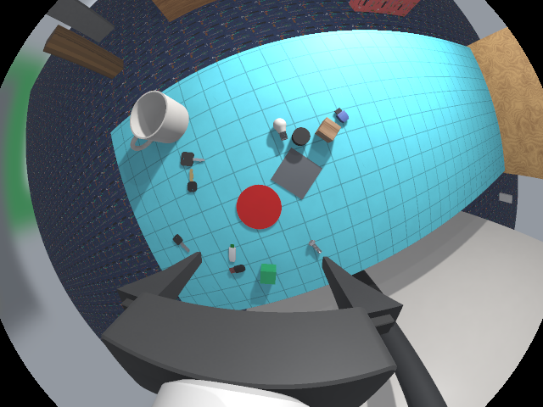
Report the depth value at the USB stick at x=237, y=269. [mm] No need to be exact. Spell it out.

Three hundred sixty-four millimetres

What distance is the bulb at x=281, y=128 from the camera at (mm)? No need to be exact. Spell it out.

Three hundred millimetres

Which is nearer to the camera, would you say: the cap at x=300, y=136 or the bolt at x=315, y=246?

The cap

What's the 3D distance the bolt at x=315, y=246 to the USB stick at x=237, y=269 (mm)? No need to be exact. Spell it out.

One hundred sixty-six millimetres

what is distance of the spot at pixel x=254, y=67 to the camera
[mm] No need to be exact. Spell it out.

Two hundred ninety-four millimetres

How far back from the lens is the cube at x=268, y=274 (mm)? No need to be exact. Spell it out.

Three hundred forty-three millimetres

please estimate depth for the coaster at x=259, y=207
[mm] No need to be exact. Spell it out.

Three hundred forty-four millimetres

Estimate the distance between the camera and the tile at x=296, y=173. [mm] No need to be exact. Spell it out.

Three hundred thirty-three millimetres

